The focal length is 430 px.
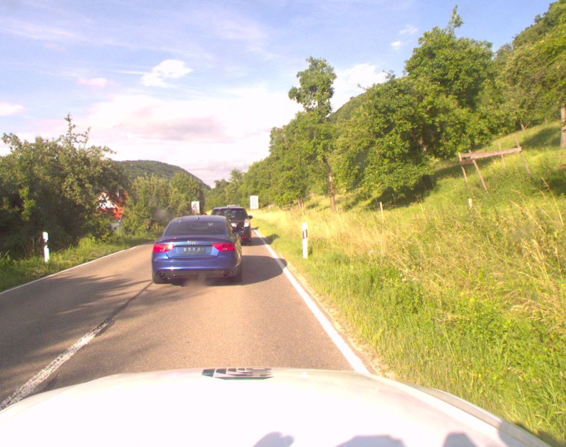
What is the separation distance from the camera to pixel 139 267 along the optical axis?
10949 millimetres

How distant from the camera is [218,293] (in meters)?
7.53

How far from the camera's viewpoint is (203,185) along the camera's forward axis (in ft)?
247

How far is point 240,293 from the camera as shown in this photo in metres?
7.70

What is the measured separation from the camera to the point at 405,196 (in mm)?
25082

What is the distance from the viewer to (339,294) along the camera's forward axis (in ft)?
23.4

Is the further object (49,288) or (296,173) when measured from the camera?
(296,173)

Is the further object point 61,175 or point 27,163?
point 61,175

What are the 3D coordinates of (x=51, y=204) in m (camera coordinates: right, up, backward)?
(-10.05, 0.78, -17.26)

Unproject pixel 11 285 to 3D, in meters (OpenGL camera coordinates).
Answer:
(-5.94, -1.36, -8.65)

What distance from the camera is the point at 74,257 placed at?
42.7 ft

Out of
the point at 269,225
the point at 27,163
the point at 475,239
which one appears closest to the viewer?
the point at 475,239

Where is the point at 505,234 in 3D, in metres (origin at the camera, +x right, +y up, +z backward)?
(3.75, -0.17, -7.89)

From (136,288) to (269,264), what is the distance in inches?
165

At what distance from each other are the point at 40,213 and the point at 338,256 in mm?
11604

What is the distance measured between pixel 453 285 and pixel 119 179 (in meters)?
21.3

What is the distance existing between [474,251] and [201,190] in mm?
69936

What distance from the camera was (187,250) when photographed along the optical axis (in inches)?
306

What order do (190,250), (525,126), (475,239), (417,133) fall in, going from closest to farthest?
(190,250)
(475,239)
(417,133)
(525,126)

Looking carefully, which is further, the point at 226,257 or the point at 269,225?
the point at 269,225

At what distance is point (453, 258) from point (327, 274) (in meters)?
2.21

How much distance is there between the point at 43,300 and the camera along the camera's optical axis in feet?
23.1

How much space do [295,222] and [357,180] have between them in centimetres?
391
